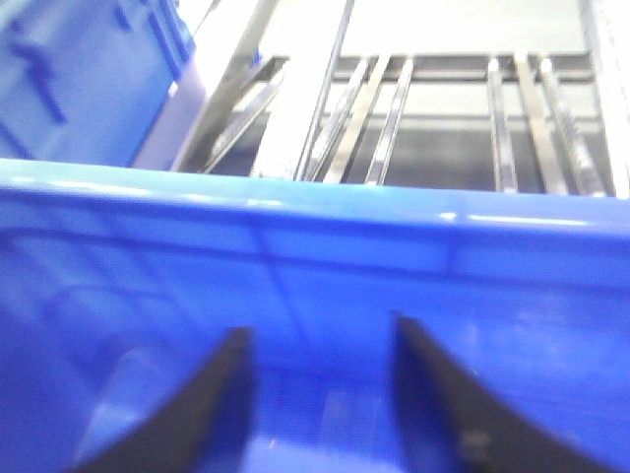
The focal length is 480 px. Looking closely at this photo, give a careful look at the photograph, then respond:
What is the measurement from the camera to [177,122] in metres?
0.43

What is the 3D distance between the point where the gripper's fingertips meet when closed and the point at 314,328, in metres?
0.12

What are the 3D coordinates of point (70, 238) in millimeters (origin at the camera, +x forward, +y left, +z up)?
(215, 107, -6)

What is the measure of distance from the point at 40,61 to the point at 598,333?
1.094 feet

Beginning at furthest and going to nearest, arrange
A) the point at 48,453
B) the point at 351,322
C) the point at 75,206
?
the point at 48,453 > the point at 351,322 > the point at 75,206

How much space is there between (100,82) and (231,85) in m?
0.14

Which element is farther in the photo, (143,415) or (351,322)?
(143,415)

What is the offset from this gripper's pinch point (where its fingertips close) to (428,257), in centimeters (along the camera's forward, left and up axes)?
(5.3, -3.8, 2.1)

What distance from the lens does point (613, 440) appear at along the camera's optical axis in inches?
9.80

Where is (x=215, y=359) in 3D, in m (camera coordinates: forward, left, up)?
(0.095, 0.019, -0.026)

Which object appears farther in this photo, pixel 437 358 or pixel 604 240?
pixel 604 240

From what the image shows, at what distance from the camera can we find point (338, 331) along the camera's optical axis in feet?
0.77

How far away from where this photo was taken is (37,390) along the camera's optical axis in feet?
0.84

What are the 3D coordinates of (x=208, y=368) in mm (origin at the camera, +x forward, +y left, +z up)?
(92, 20, -27)

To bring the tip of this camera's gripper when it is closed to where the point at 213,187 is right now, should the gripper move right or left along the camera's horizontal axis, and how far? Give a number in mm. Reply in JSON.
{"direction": "left", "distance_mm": 39}

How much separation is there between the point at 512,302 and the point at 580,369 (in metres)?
0.07

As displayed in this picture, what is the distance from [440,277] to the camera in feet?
0.59

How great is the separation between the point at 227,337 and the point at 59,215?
0.13m

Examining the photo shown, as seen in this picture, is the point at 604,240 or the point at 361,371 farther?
the point at 361,371

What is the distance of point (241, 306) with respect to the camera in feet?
0.77

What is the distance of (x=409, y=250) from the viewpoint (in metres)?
0.17

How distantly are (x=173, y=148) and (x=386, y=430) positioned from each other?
27.3cm

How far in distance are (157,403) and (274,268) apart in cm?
15.4

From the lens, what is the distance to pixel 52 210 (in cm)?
19.8

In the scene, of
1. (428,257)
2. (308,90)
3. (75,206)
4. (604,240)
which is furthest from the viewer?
(308,90)

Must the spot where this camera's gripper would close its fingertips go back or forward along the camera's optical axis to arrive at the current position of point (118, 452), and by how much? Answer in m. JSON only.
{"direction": "back", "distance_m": 0.050}

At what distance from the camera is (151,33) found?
426 mm
